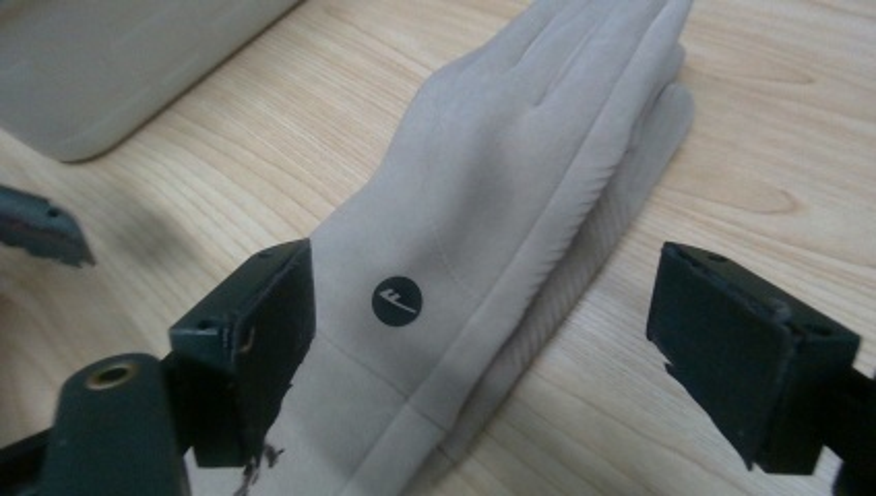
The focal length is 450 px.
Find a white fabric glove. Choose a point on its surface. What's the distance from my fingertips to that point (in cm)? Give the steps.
Where the fingertips would meet: pixel (472, 273), depth ≈ 11.2 cm
White fabric glove: pixel (443, 246), depth ≈ 13.6 cm
Ahead = object depth − fingertip depth = 13.6 − 11.2 = 2.4 cm
Right of the fingertips ≈ -0.7 cm
Down from the fingertips ≈ -0.7 cm
Total distance = √(ahead² + right² + down²) = √(2.4² + (-0.7)² + (-0.7)²) = 2.6 cm
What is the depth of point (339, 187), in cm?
19.4
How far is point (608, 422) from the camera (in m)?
0.131
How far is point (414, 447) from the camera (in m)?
0.118
